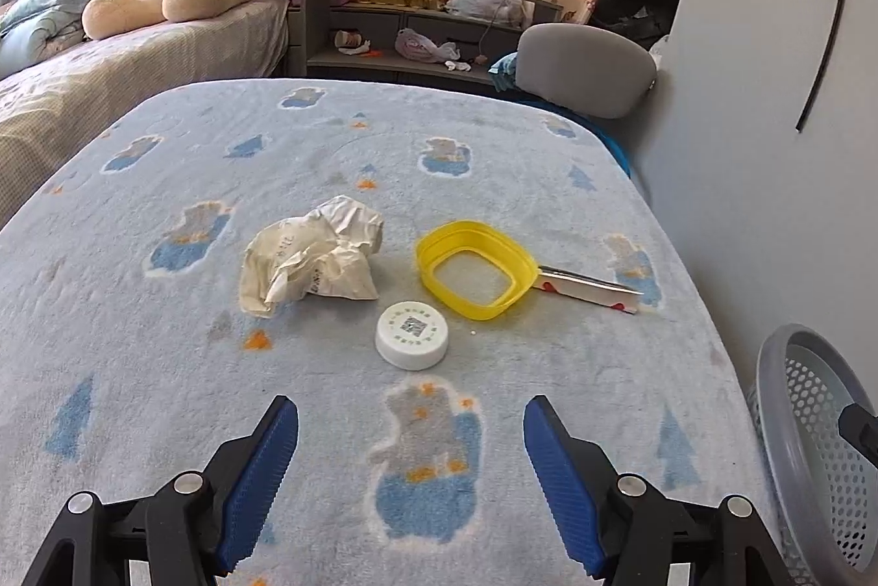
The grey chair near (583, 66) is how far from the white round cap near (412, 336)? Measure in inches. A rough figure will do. 34 in
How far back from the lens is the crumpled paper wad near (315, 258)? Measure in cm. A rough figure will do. 21 cm
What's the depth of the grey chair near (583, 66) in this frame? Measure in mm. 719 mm
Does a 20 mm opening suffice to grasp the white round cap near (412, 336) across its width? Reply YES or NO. NO
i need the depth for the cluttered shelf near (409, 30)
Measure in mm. 1122 mm
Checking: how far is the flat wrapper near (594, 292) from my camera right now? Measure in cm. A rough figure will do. 25 cm
